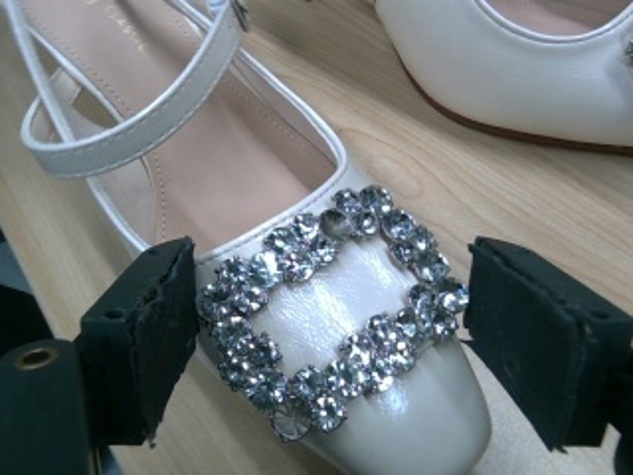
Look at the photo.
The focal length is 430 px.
| farther from lens, the spot at <105, 380> or the spot at <82, 242> | the spot at <82, 242> |
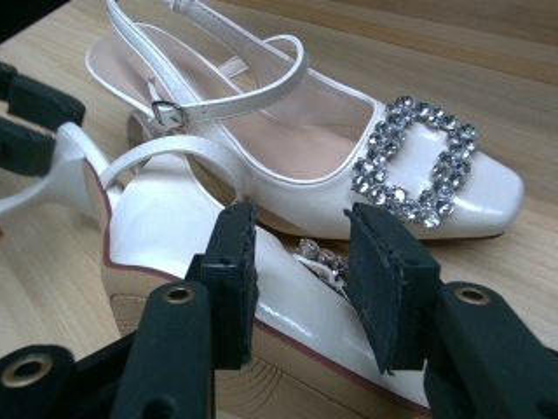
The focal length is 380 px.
| farther from lens, the spot at <93, 123> or the spot at <520, 156> | the spot at <93, 123> |
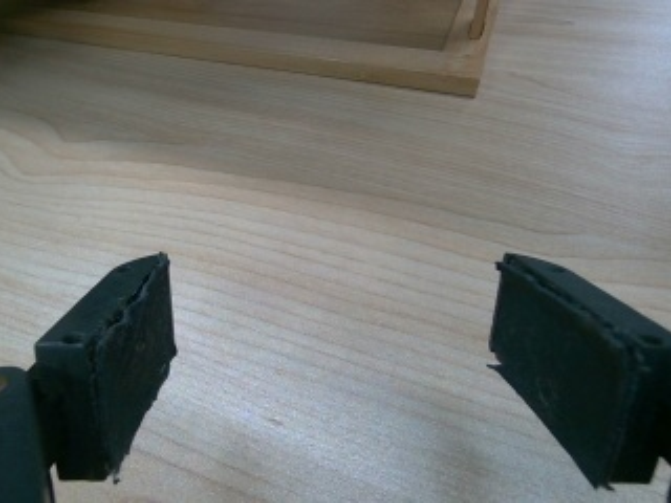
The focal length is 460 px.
| farther from lens, the spot at <529, 68> or the spot at <510, 409> | the spot at <529, 68> |
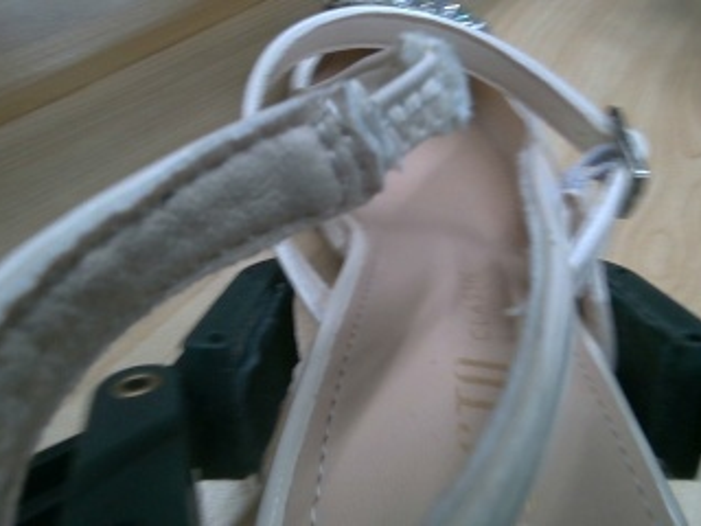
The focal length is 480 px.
| farther from lens, the spot at <231, 90> or the spot at <226, 397> | the spot at <231, 90> |
